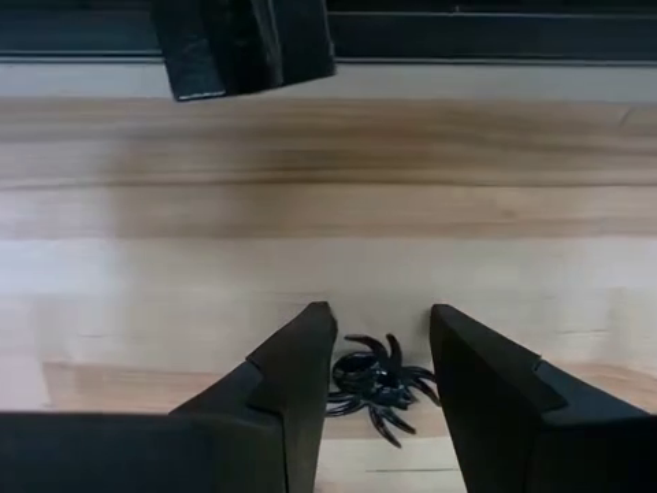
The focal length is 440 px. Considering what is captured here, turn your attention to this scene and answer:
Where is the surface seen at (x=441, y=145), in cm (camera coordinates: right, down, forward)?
(2.3, -2.0, 8.9)

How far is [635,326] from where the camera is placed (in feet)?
0.342

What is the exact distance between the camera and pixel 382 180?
9.2cm

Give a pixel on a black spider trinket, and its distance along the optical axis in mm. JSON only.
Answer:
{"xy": [375, 385], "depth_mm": 107}

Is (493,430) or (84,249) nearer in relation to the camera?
(493,430)

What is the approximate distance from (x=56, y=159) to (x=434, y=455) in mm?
113

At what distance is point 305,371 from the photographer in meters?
0.071

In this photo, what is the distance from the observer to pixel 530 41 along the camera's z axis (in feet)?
0.267

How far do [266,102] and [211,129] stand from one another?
0.012 metres

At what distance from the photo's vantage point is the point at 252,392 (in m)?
0.063

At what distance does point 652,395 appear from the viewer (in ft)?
0.365

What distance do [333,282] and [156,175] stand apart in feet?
0.141

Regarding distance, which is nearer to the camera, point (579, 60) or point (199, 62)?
point (199, 62)

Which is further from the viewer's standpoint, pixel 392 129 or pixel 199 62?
pixel 392 129

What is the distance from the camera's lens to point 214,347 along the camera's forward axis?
10.4 cm

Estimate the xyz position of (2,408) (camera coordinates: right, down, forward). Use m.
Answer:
(-0.078, 0.039, 0.108)

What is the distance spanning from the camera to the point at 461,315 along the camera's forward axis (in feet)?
0.312

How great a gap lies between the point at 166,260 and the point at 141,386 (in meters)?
0.034
